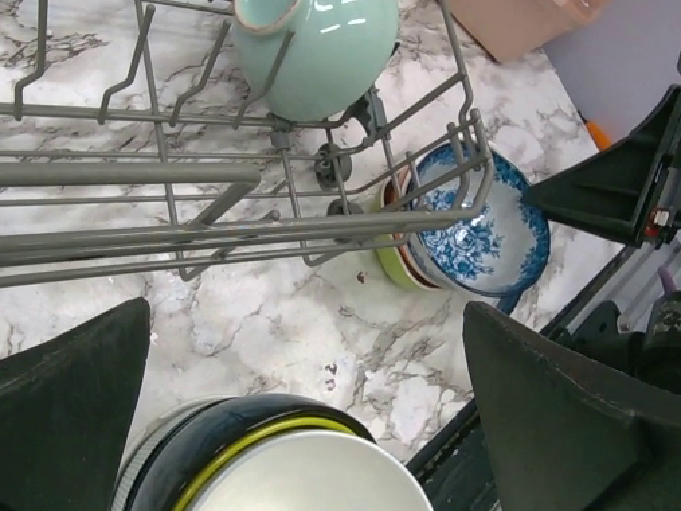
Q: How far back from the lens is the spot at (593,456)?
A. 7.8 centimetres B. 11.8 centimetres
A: A.
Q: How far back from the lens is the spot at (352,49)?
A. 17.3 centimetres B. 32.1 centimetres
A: B.
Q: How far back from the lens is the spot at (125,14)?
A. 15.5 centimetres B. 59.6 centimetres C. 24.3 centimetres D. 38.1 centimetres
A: D.
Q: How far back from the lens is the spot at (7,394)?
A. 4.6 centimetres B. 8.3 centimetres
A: B.
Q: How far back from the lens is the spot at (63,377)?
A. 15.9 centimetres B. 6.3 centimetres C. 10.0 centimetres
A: C.
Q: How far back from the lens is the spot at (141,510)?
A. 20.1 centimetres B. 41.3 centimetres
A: A.
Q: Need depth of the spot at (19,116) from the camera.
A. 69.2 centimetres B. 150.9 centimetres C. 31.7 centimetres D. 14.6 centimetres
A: C.
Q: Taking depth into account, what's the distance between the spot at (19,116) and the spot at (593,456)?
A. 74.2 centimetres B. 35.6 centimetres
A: B.
